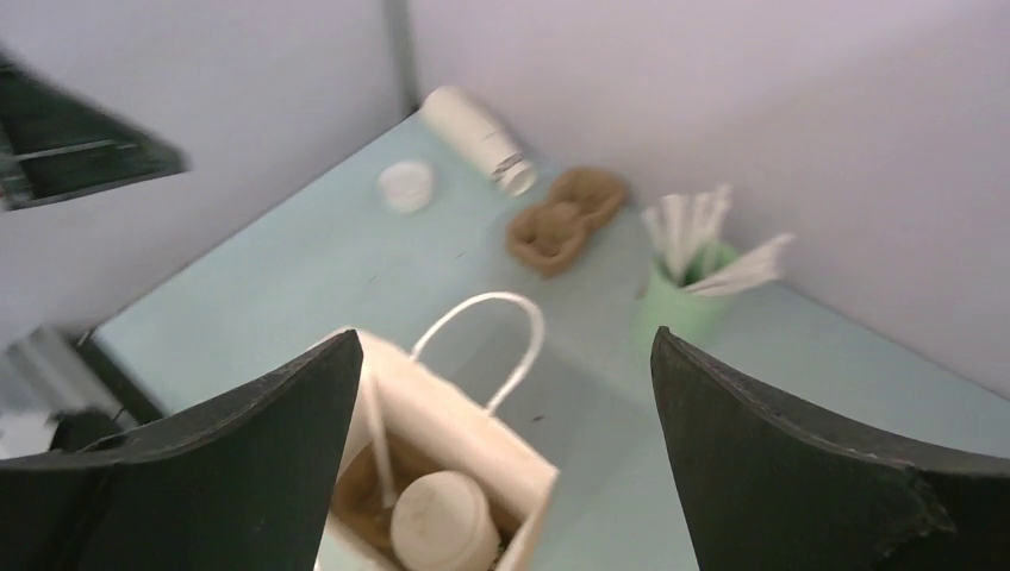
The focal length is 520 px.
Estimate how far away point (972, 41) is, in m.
0.478
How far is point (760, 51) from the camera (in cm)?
59.8
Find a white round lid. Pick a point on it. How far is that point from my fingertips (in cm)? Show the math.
Where the fingertips would meet: at (503, 344), depth ≈ 14.9 cm
White round lid: at (440, 528), depth ≈ 45.3 cm
Forward = object depth - fingertip depth = 45.3 - 14.9 = 30.4 cm
Right of the fingertips ≈ -6.0 cm
Down from the fingertips ≈ 19.9 cm
Straight-line distance = √(forward² + right² + down²) = √(30.4² + (-6.0)² + 19.9²) = 36.8 cm
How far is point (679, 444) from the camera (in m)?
0.123
